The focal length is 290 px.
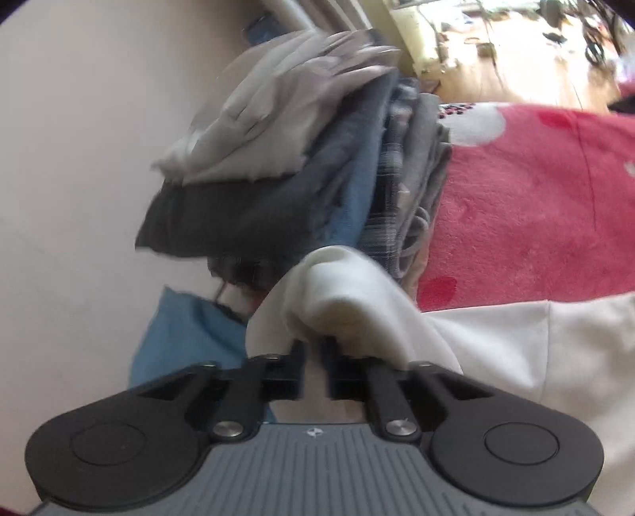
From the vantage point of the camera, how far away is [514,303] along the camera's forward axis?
20.5 cm

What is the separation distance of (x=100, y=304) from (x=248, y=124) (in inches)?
38.07

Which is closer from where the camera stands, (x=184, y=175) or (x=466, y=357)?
(x=466, y=357)

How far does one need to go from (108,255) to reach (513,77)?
6.580 feet

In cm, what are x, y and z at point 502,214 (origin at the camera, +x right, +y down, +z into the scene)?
(18.7, -5.8, 25.1)

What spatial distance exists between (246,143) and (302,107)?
4.3cm

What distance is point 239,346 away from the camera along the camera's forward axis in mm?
223

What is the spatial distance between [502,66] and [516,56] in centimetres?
19.9

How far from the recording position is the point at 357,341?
0.098 metres

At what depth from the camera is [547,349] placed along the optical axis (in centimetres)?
16.9

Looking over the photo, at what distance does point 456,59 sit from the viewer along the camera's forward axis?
4.399 ft

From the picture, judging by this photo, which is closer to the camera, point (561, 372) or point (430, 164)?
point (561, 372)

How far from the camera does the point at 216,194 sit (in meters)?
0.213

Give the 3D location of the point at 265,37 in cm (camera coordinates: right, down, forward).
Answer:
(-20.3, -93.4, 89.5)

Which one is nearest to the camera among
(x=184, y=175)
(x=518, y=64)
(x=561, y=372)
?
(x=561, y=372)

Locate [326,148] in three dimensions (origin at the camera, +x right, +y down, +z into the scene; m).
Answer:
(0.006, -0.077, 0.172)

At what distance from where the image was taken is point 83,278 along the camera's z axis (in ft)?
2.459

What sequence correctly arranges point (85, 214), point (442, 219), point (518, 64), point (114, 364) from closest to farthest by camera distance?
point (442, 219) → point (85, 214) → point (114, 364) → point (518, 64)

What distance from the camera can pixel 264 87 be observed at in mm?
162

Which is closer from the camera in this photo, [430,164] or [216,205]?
[216,205]

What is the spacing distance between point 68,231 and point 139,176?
30.8 cm

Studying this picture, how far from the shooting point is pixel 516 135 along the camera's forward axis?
0.903 ft

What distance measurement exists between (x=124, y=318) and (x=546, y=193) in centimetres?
115.8
